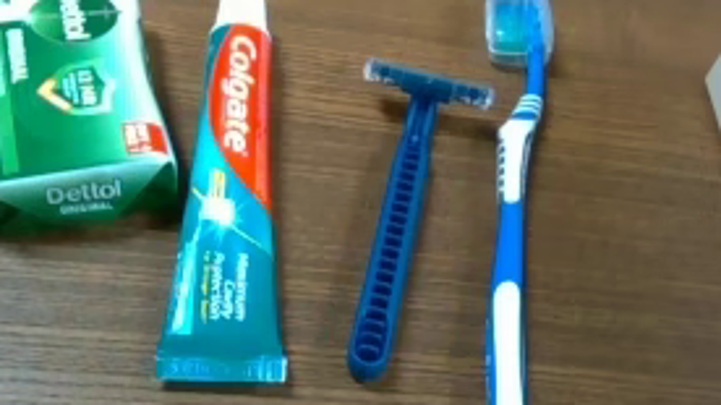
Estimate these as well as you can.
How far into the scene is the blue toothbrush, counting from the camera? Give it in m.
0.268
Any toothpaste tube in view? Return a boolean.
true
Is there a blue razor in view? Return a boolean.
true
